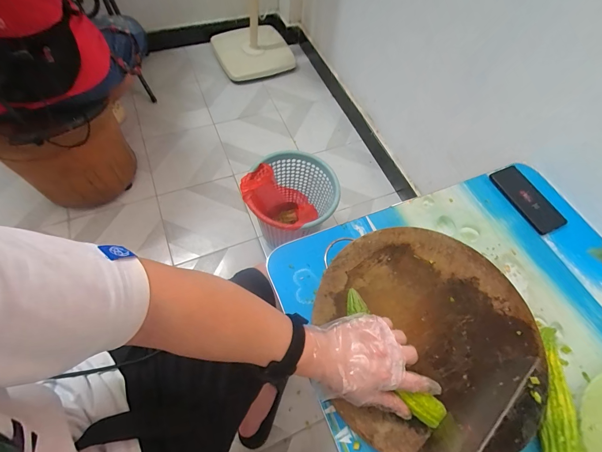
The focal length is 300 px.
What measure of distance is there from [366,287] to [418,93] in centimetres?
96.3

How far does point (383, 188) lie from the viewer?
1.23 m

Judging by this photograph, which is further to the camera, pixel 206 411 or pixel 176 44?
pixel 176 44

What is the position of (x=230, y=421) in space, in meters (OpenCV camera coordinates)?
(-0.101, 0.278, 0.432)

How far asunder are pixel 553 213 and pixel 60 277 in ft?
2.65

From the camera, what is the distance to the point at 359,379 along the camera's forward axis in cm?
36.8

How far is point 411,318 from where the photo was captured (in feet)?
1.53

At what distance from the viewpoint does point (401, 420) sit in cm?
39.9

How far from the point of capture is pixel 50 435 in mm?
267

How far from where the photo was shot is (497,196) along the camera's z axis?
2.122 ft

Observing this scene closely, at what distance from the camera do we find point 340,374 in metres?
0.37

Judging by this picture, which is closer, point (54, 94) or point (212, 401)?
point (212, 401)

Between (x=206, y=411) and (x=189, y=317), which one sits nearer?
(x=189, y=317)

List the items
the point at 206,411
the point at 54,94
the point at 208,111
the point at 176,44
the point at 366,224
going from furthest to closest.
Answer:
the point at 176,44 > the point at 208,111 > the point at 54,94 > the point at 366,224 > the point at 206,411

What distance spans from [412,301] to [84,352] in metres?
0.42

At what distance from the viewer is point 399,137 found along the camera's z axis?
121.5 centimetres

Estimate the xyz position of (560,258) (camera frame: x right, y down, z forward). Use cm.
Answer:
(50.6, 6.4, 59.2)

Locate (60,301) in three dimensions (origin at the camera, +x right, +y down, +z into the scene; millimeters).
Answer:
(-167, 52, 211)

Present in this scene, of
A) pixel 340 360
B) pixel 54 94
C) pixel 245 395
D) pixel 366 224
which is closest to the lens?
pixel 340 360

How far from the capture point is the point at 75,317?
0.706 ft

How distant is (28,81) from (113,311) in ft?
2.89

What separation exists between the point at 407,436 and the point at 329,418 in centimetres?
10.7

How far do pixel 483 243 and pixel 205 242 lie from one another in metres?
0.85
